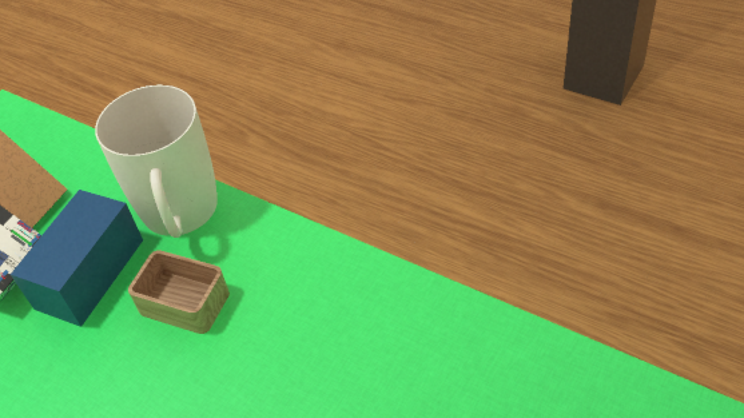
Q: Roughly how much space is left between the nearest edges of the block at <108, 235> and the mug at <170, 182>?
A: 0.6 centimeters
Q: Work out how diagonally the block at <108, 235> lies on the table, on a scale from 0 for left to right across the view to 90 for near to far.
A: 68 deg
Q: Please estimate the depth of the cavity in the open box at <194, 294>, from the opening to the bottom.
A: 3.1 centimeters
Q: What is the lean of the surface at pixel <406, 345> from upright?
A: 90 deg
